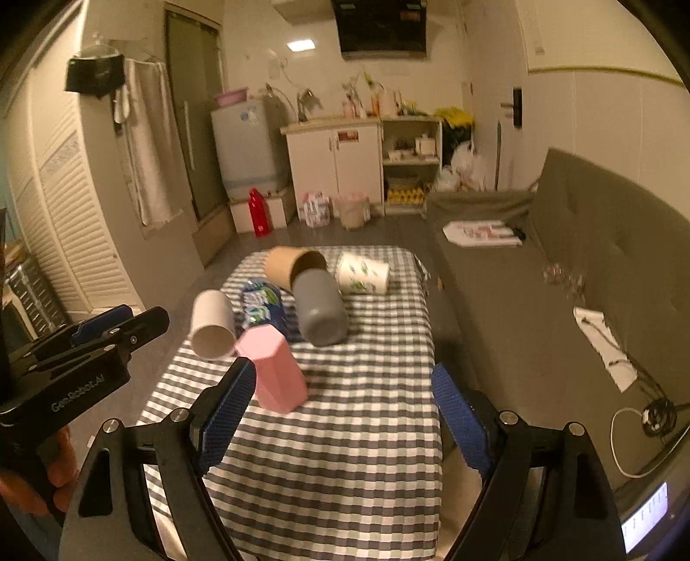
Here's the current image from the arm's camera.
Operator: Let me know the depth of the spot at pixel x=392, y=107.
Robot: Roughly 169.2 cm
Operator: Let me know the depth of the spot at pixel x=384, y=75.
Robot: Roughly 170.3 cm
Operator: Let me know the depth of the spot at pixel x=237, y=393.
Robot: Roughly 9.2 cm
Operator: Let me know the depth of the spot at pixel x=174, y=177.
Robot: Roughly 123.1 cm
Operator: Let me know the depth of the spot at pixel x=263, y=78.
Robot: Roughly 174.0 cm
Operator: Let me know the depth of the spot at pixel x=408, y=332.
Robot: Roughly 37.6 cm
